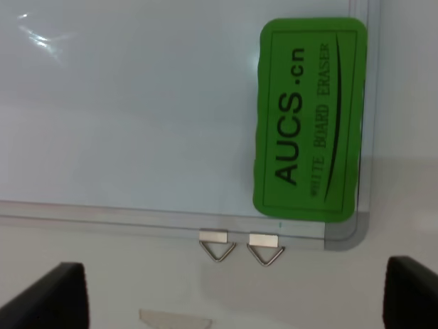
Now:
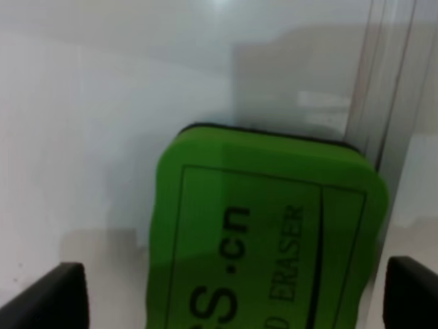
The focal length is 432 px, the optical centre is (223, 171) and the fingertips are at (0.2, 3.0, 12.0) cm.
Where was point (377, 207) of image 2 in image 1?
[363, 37]
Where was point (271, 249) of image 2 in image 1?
[315, 67]
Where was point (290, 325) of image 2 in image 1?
[329, 108]
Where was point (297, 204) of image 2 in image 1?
[325, 42]
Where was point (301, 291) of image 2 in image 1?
[332, 88]
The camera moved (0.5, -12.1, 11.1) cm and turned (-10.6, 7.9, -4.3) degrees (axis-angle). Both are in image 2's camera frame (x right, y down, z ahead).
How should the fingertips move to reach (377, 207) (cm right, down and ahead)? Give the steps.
In image 1: (363, 37)
Lens distortion: small
With the camera's turn undone = (363, 37) rotated by (10.6, -7.9, 4.3) degrees = (320, -41)
Disparity in y = -41 − 207 = -248 px
Pixels from centre = -41 − 171 = -212 px
Depth = (focal length × move down − pixels from centre × move ahead) / disparity = (432 × (-12.1) − (-212) × 11.1) / (-248) = (-5227.2 − (-2353.2)) / (-248) = -2874 / (-248) = 11.6 cm
Right of the camera = (x − centre x) × depth / focal length = (377 − 223) × 11.6 / 432 = 4.1 cm
Down from the camera = (y − centre y) × depth / focal length = (207 − 171) × 11.6 / 432 = 1.0 cm
From the fingertips = (right, down, depth) − fingertips = (4.1, 1.0, 11.6) − (0.2, 3.0, 12.0) = (3.9, -2.0, -0.4) cm
Between the fingers? no
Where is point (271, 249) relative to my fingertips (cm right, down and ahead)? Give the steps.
In image 1: (315, 67)
Lens distortion: small
With the camera's turn undone = (315, 67) rotated by (10.6, -7.9, 4.3) degrees = (269, -14)
Disparity in y = -14 − 249 = -263 px
Pixels from centre = -14 − 171 = -185 px
Depth = (focal length × move down − pixels from centre × move ahead) / disparity = (432 × (-12.1) − (-185) × 11.1) / (-263) = (-5227.2 − (-2053.5)) / (-263) = -3173.7 / (-263) = 12.1 cm
Right of the camera = (x − centre x) × depth / focal length = (271 − 223) × 12.1 / 432 = 1.3 cm
Down from the camera = (y − centre y) × depth / focal length = (249 − 171) × 12.1 / 432 = 2.2 cm
From the fingertips = (right, down, depth) − fingertips = (1.3, 2.2, 12.1) − (0.2, 3.0, 12.0) = (1.1, -0.8, 0.1) cm
Between the fingers? yes
